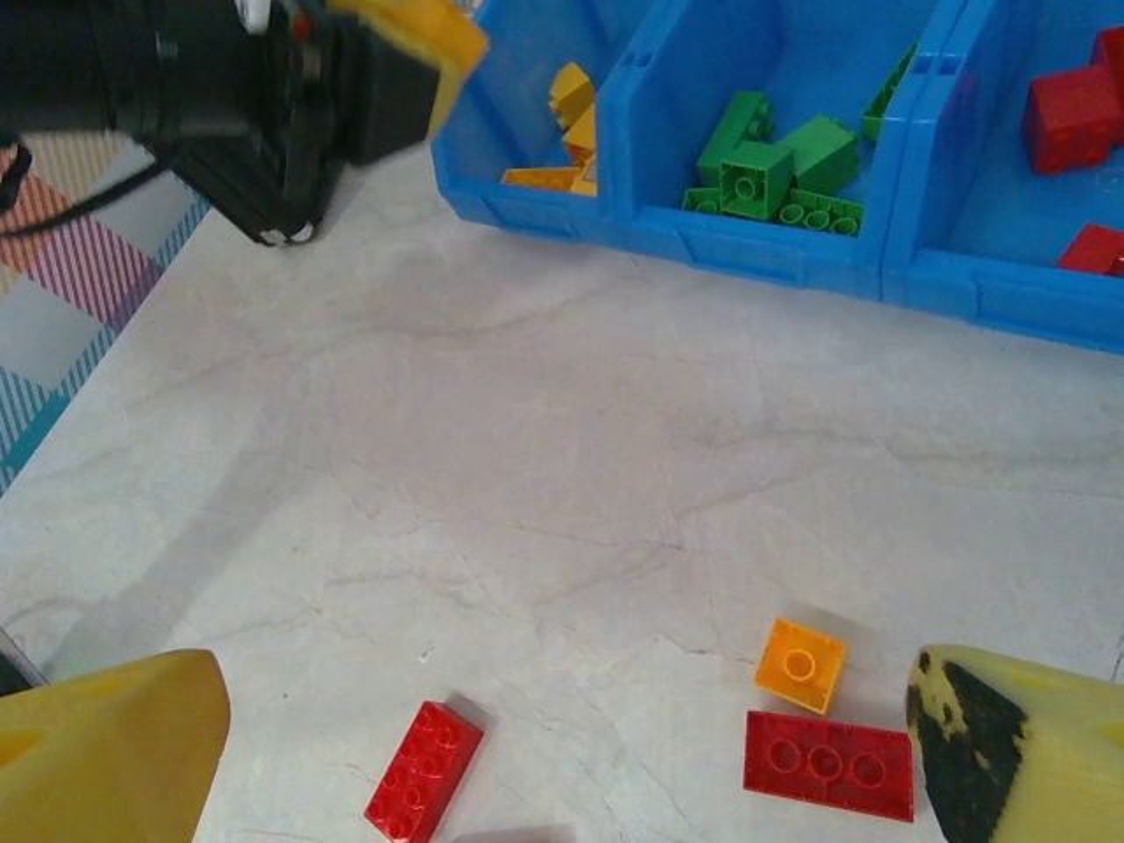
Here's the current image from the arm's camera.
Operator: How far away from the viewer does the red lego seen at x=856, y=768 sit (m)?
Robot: I'd estimate 0.275m.
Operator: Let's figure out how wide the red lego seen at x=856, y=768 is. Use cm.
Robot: Looks like 3.2cm.
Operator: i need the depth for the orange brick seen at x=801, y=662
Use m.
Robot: Depth: 0.301m.
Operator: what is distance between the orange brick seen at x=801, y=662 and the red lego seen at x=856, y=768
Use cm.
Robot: Close to 4.4cm.
